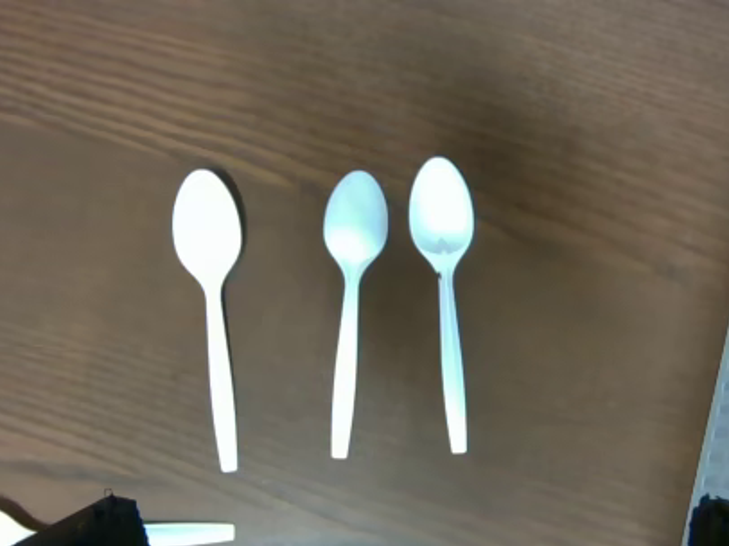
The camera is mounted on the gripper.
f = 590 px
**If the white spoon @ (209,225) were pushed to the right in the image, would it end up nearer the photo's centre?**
Yes

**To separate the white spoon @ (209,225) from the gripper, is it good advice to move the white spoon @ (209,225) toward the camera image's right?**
No

